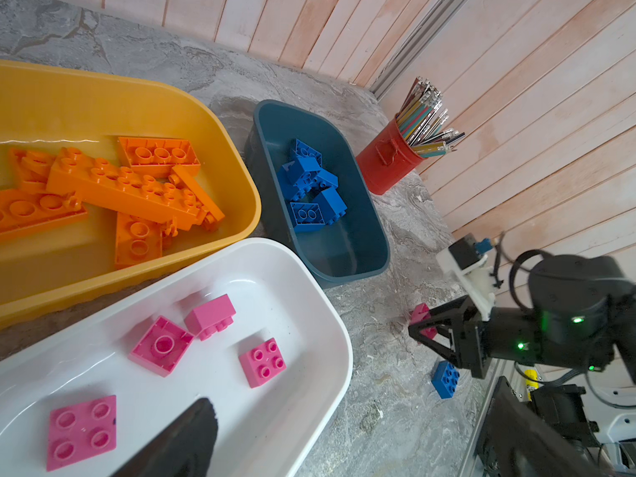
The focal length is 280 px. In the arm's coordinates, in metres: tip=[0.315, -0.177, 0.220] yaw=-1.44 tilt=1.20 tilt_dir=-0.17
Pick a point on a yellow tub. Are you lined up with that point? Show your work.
Yellow tub: at (27, 106)
Where the gripper would land if lowered vertically: (192, 446)
Gap right in the image ≈ -0.191 m
Gap up in the image ≈ 0.198 m
Image right, in the arm's axes = (cos(yaw), sin(yaw)) = (cos(-1.44), sin(-1.44)) = (0.130, -0.991)
Image up, in the arm's axes = (-sin(yaw), cos(yaw)) = (0.991, 0.130)
Move = gap right · image right + gap up · image up = -0.191 · (0.130, -0.991) + 0.198 · (0.991, 0.130) = (0.171, 0.215) m
Goal = tip + move = (0.315, -0.177) + (0.171, 0.215) = (0.486, 0.038) m
Distance to move = √(0.171² + 0.215²) = 0.275 m
Lined up (within 0.02 m)? 0.275 ≥ 0.02, so no
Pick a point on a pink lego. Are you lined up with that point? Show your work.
Pink lego: at (82, 434)
Where the gripper would land if lowered vertically: (192, 446)
Gap right in the image ≈ -0.071 m
Gap up in the image ≈ 0.002 m
Image right, in the arm's axes = (cos(yaw), sin(yaw)) = (cos(-1.44), sin(-1.44)) = (0.130, -0.991)
Image up, in the arm's axes = (-sin(yaw), cos(yaw)) = (0.991, 0.130)
Move = gap right · image right + gap up · image up = -0.071 · (0.130, -0.991) + 0.002 · (0.991, 0.130) = (-0.007, 0.071) m
Goal = tip + move = (0.315, -0.177) + (-0.007, 0.071) = (0.308, -0.106) m
Distance to move = √((-0.007)² + 0.071²) = 0.071 m
Lined up (within 0.02 m)? 0.071 ≥ 0.02, so no
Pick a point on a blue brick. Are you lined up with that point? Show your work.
Blue brick: at (331, 204)
Where the gripper would land if lowered vertically: (192, 446)
Gap right in the image ≈ 0.095 m
Gap up in the image ≈ 0.277 m
Image right, in the arm's axes = (cos(yaw), sin(yaw)) = (cos(-1.44), sin(-1.44)) = (0.130, -0.991)
Image up, in the arm's axes = (-sin(yaw), cos(yaw)) = (0.991, 0.130)
Move = gap right · image right + gap up · image up = 0.095 · (0.130, -0.991) + 0.277 · (0.991, 0.130) = (0.287, -0.058) m
Goal = tip + move = (0.315, -0.177) + (0.287, -0.058) = (0.602, -0.235) m
Distance to move = √(0.287² + (-0.058)²) = 0.293 m
Lined up (within 0.02 m)? 0.293 ≥ 0.02, so no
